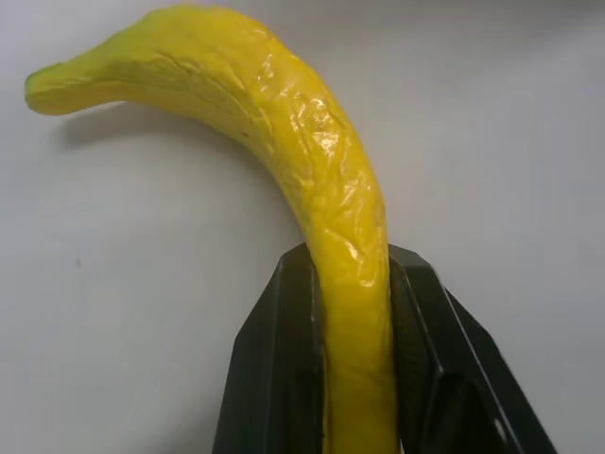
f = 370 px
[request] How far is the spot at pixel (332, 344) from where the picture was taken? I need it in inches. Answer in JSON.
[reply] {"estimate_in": 2.8}
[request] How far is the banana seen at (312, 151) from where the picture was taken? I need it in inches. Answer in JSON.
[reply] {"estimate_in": 3.1}
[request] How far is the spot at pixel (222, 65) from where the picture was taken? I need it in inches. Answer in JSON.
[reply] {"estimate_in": 3.3}
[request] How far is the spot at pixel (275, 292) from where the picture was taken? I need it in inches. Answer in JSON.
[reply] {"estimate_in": 2.7}
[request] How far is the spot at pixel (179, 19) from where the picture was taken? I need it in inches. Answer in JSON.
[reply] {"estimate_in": 3.5}
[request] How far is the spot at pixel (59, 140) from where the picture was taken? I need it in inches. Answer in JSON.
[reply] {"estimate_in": 5.4}
